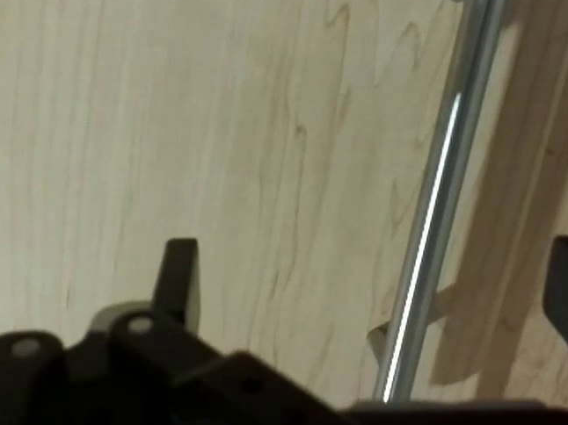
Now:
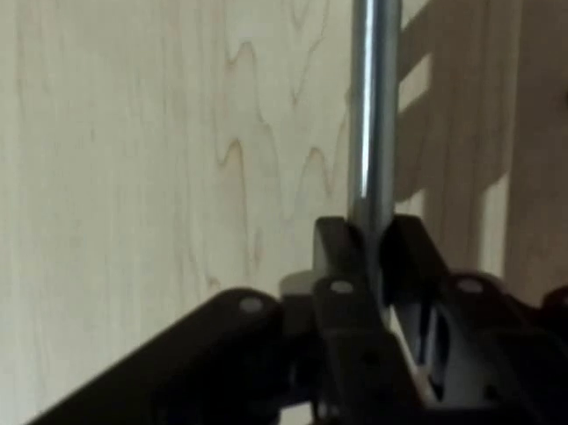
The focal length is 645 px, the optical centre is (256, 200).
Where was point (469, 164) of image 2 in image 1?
[558, 86]
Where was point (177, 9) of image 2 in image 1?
out of view
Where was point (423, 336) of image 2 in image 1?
on the gripper
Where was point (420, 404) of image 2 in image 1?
on the gripper
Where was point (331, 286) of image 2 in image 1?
on the gripper
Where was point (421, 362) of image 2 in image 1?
on the gripper
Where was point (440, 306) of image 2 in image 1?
on the gripper
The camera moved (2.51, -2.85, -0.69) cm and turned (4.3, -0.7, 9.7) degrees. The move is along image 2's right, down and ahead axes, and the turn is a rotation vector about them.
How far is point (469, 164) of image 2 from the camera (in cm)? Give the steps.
Same point in image 1: (558, 86)
Lens distortion: small
With the camera's turn undone = (558, 86) rotated by (-4.3, 0.7, -9.7) degrees = (544, 85)
Parallax in y = 85 - 164 = -79 px
Pixels from centre = 85 - 200 = -115 px
Depth = (focal length * move down - pixels from centre * move ahead) / parallax = (645 * (-2.85) - (-115) * (-0.69)) / (-79) = (-1838.25 - 79.35) / (-79) = -1917.6 / (-79) = 24.3 cm
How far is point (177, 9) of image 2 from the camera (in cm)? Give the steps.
Same point in image 1: out of view, so can't triangulate
Depth: about 21.8 cm
